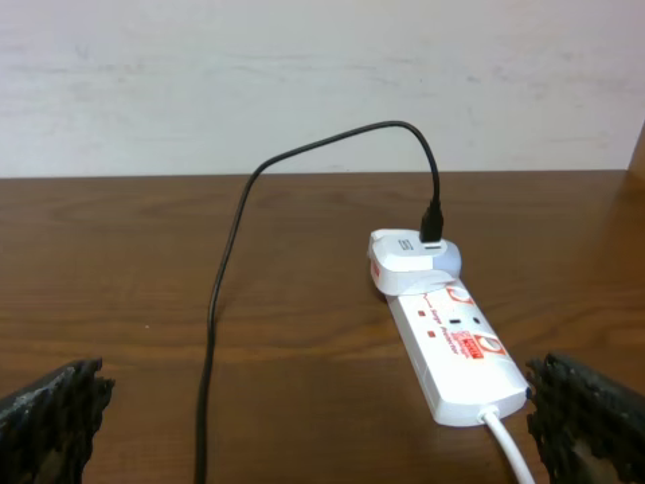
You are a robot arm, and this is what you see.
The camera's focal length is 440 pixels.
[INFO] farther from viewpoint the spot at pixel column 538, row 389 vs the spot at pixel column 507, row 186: The spot at pixel column 507, row 186
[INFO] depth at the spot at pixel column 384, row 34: 542 millimeters
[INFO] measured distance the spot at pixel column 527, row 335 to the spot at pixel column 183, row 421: 263 millimeters
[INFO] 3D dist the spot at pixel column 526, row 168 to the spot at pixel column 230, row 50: 459 millimeters
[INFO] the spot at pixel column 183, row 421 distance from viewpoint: 273 millimeters
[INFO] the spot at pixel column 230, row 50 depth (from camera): 529 millimeters
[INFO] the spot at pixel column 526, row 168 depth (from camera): 666 millimeters
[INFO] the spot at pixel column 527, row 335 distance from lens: 347 millimeters
